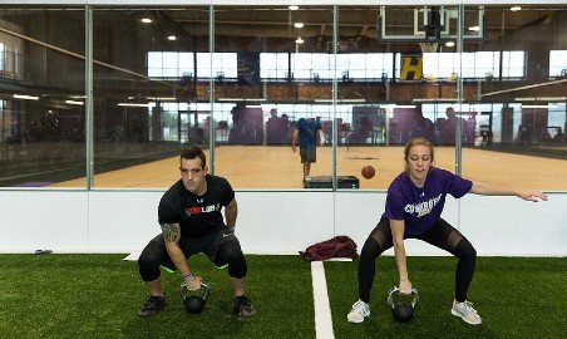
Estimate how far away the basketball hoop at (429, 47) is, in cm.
721.1
